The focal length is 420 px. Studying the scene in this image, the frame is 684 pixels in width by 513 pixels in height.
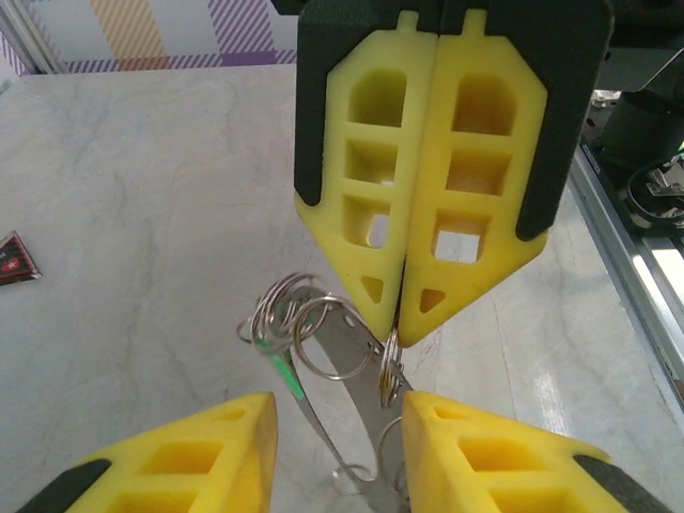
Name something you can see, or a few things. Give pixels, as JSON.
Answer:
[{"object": "keyring", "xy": [340, 361]}, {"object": "thin green strip", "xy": [283, 375]}]

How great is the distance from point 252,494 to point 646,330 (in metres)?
0.317

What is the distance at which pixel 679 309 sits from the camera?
0.297 m

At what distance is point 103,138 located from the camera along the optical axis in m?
0.496

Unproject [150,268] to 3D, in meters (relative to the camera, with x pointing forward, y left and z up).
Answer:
(0.356, 0.158, -0.009)

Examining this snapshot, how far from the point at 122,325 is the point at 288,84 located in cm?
37.5

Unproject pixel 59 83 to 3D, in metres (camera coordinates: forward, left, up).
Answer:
(0.599, 0.399, 0.251)

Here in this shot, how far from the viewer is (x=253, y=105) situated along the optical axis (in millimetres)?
519

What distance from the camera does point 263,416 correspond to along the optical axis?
7.9 cm

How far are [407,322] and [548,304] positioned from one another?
26.0cm

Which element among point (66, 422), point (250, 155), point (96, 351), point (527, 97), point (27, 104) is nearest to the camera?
point (527, 97)

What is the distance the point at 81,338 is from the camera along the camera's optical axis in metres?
0.315

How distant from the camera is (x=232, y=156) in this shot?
0.452 metres

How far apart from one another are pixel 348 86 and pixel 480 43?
24 millimetres

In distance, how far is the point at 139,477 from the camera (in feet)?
0.200

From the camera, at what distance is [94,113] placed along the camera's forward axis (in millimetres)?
534

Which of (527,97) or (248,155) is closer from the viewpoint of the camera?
(527,97)

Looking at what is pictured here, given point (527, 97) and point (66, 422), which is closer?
point (527, 97)
